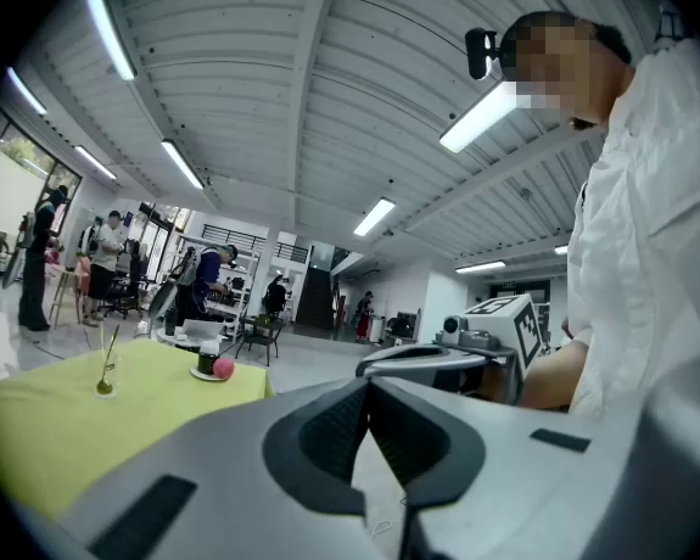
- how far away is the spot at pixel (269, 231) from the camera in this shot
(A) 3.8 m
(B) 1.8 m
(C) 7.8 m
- (A) 3.8 m
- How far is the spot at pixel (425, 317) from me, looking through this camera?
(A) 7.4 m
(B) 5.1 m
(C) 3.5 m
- (C) 3.5 m
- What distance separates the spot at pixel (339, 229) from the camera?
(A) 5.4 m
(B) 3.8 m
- (B) 3.8 m
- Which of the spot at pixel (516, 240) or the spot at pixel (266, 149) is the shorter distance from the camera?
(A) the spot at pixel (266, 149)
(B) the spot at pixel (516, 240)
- (A) the spot at pixel (266, 149)
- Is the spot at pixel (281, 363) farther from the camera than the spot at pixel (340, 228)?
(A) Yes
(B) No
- (B) No
